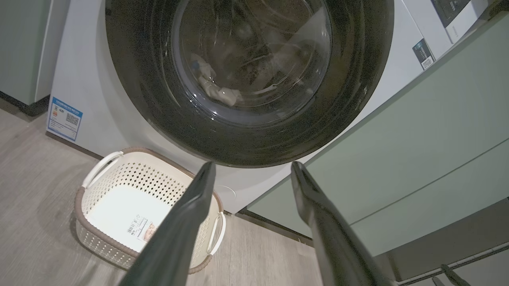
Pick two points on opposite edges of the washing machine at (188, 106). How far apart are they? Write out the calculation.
Real size ≈ 76.3 cm
Opposite edges: (49, 106), (378, 106)
Size in pixels = 378 - 49 = 329 px
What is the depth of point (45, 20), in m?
0.324
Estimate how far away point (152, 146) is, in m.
0.505
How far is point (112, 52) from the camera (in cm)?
33.1
